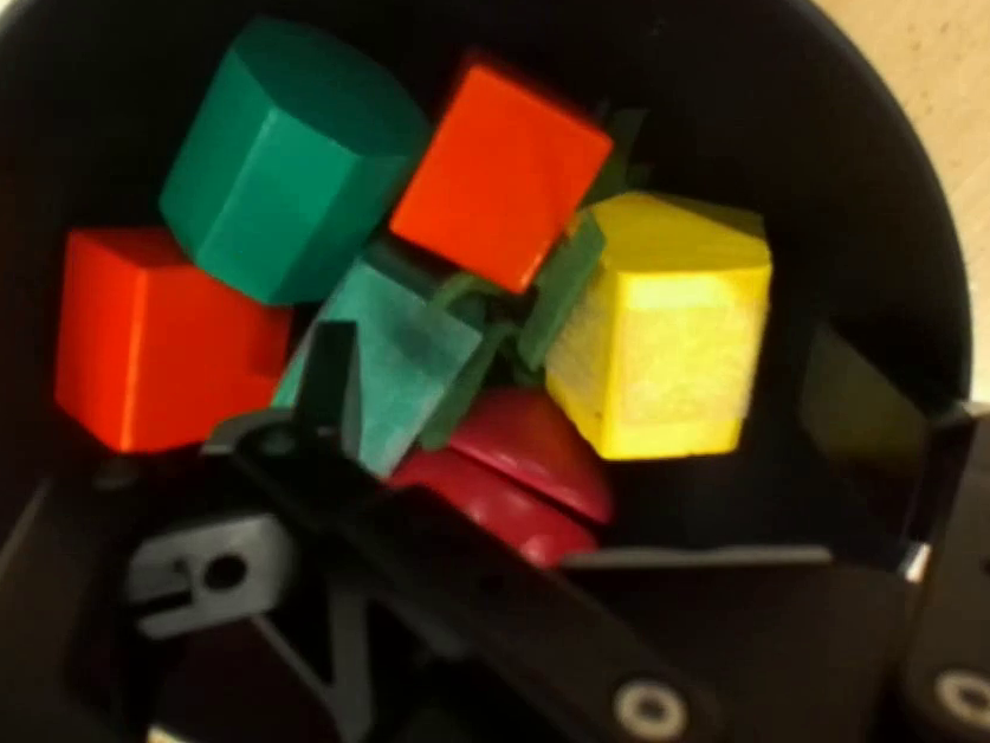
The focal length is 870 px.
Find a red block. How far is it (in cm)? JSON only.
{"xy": [166, 353], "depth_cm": 15.9}
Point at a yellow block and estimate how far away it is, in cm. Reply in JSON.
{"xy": [668, 353], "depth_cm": 15.2}
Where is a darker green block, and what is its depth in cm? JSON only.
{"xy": [286, 162], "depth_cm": 14.5}
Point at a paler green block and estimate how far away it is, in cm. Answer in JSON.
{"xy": [405, 366], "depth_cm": 16.3}
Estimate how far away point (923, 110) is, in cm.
17.5
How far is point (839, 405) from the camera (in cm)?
15.5
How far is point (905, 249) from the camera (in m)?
0.132
